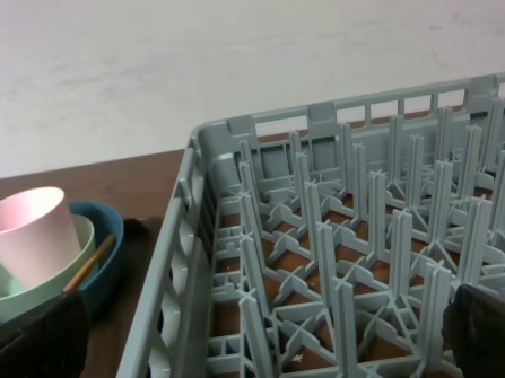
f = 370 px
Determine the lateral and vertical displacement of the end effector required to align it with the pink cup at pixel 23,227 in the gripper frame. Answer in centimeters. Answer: 20.0 centimeters left; 8.6 centimeters down
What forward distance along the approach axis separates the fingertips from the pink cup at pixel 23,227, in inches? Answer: about 7.4 inches
